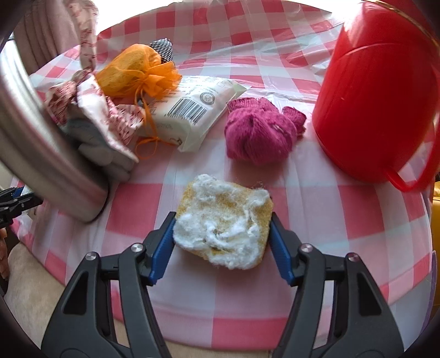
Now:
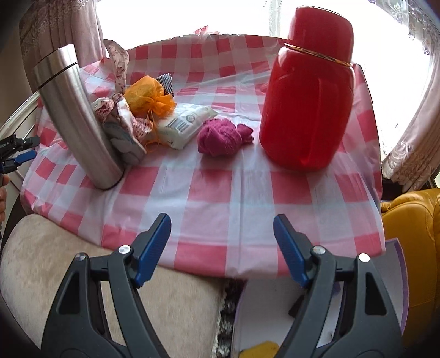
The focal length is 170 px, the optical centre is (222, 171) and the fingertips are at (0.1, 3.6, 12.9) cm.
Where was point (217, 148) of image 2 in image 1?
[267, 152]
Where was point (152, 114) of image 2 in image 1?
[143, 95]
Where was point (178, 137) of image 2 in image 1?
[190, 132]
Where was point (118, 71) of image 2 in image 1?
[83, 35]
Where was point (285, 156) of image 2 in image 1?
[361, 161]
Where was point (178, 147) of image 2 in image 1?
[190, 150]
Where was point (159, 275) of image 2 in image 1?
out of view
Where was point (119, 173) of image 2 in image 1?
[102, 196]
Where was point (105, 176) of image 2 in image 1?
[80, 206]
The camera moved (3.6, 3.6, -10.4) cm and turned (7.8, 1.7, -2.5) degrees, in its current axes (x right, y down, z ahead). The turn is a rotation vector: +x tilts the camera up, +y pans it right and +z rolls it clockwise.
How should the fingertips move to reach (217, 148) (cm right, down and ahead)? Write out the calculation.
Match in image 1: (267, 152)
Lens distortion: small
With the camera's turn undone = (267, 152) rotated by (-7.8, -1.7, 2.5) degrees = (262, 177)
Parallax in x = 262 − 217 = 45 px
Pixels from centre = 262 − 222 = 40 px
Depth = (focal length × move right − pixels from centre × move ahead) ÷ parallax = (170 × 3.6 − 40 × (-10.4)) ÷ 45 = (612 − (-416)) ÷ 45 = 1028 ÷ 45 = 22.8 cm
Right of the camera = (x − centre x) × depth ÷ focal length = (217 − 222) × 22.8 ÷ 170 = -0.7 cm
Down from the camera = (y − centre y) × depth ÷ focal length = (148 − 171) × 22.8 ÷ 170 = -3.1 cm
From the fingertips = (right, down, depth) − fingertips = (-0.7, -3.1, 22.8) − (0.1, 3.6, 12.9) = (-0.8, -6.7, 9.9) cm
Between the fingers? no
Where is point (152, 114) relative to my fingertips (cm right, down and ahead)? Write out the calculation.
Match in image 1: (143, 95)
Lens distortion: too large to triangulate
Estimated depth ≈ 26.0 cm
Right of the camera ≈ -11.8 cm
Down from the camera ≈ -9.8 cm
From the fingertips = (right, down, depth) − fingertips = (-11.8, -9.8, 26.0) − (0.1, 3.6, 12.9) = (-11.9, -13.4, 13.1) cm
Between the fingers? no
